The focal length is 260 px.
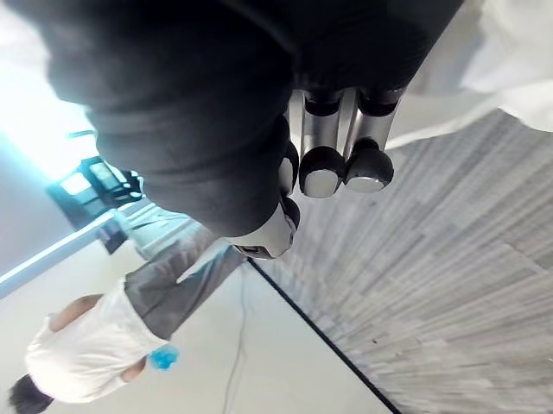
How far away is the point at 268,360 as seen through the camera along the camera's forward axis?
195.4 centimetres

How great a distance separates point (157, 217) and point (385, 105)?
2.175 metres

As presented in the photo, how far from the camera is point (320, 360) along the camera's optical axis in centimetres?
196.3

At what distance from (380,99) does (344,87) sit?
0.053 ft

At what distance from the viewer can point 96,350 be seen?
115.9cm

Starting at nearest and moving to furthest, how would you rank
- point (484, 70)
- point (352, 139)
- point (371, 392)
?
point (352, 139)
point (484, 70)
point (371, 392)

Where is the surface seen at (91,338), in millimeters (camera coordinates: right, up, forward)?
(-788, -540, 1146)

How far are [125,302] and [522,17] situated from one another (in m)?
1.395

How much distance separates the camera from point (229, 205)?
0.067 meters

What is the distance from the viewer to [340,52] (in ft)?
0.213

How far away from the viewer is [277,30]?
0.162 ft

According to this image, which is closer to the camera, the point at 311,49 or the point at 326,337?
the point at 311,49

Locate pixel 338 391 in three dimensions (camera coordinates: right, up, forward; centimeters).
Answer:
(49.3, -125.5, 186.4)

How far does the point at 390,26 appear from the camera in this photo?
55 mm

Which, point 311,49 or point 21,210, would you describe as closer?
point 311,49

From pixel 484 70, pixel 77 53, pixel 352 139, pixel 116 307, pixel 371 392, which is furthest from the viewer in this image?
pixel 371 392

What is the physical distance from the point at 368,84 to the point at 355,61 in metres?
0.011

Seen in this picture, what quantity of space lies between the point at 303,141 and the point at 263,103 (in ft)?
0.245

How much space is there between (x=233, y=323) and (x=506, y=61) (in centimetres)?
220.1

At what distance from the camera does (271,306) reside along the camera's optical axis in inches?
85.39

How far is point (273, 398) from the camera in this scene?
181.3 centimetres

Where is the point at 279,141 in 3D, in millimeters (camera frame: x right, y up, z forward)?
(2, 19, 64)

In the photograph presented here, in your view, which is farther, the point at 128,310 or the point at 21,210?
the point at 21,210
